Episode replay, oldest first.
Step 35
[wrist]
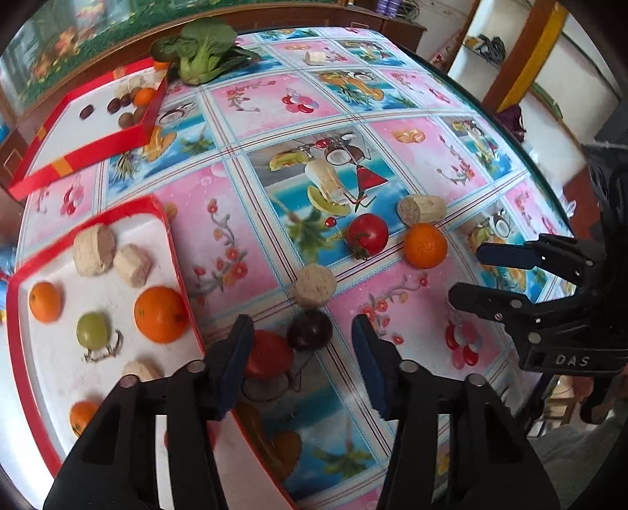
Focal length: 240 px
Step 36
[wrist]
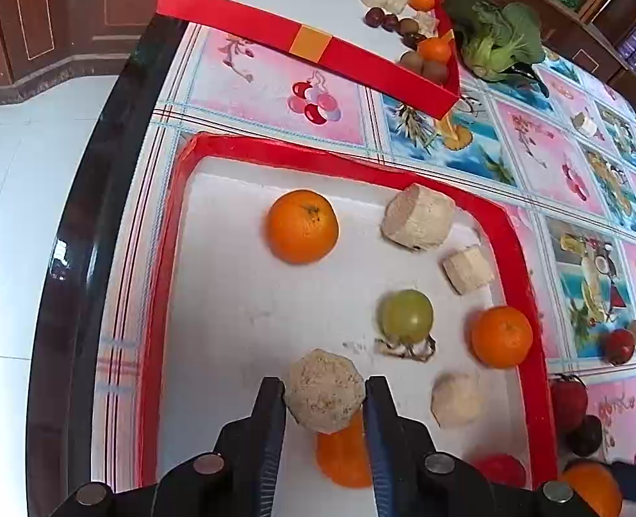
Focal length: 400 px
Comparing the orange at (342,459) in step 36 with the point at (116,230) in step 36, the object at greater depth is the point at (116,230) in step 36.
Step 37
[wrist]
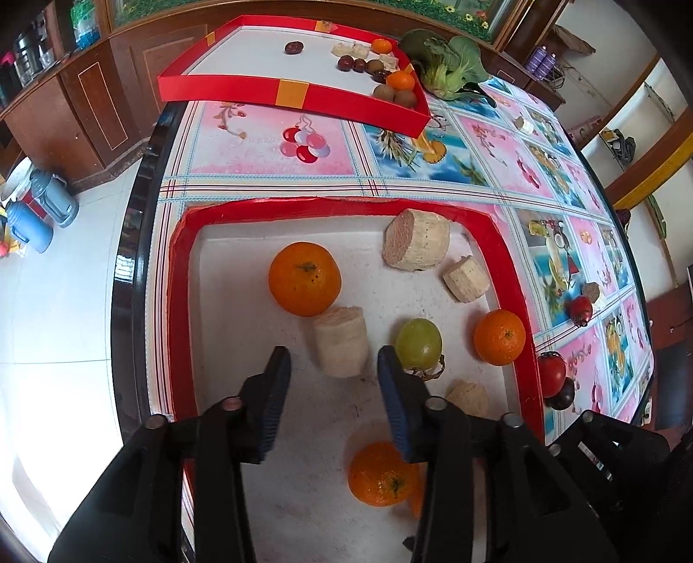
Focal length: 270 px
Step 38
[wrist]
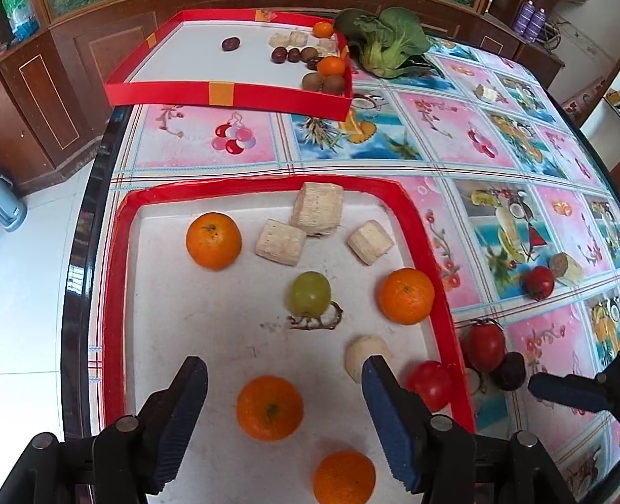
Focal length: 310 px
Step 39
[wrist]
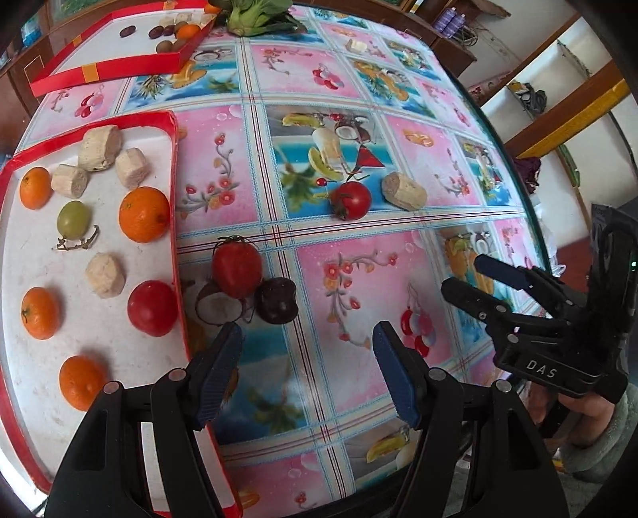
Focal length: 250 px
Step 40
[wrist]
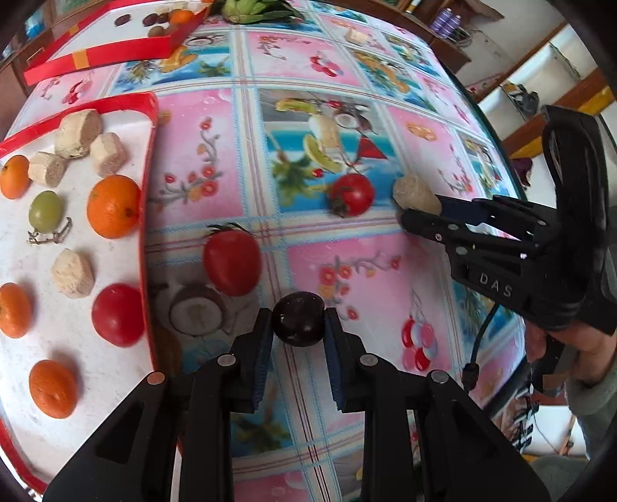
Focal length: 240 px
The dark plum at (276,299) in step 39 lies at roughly 14.1cm from the camera.
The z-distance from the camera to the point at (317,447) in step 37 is 11.9cm.
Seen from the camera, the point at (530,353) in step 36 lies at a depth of 20.6cm.
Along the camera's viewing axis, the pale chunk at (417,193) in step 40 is 15.6cm out.
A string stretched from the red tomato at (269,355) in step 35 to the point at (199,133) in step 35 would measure 22.5cm.
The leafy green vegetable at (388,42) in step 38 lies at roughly 32.1cm from the camera.
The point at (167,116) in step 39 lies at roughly 14.4cm from the camera.
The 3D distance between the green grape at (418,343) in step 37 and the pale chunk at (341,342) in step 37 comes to 3.9cm.
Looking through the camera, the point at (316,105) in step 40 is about 18.8cm away.
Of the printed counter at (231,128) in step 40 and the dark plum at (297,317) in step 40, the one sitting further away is the printed counter.
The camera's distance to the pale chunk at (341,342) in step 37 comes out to 12.5cm.
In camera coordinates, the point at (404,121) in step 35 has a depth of 25.6cm.
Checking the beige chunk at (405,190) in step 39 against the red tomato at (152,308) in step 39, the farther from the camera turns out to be the beige chunk.
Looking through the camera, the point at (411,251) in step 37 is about 14.2cm away.
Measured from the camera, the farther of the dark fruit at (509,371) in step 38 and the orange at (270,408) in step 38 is the dark fruit.
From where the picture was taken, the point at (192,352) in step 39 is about 13.8cm away.
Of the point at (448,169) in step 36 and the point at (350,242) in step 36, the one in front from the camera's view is the point at (350,242) in step 36.
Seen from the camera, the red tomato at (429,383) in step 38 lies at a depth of 16.1cm.
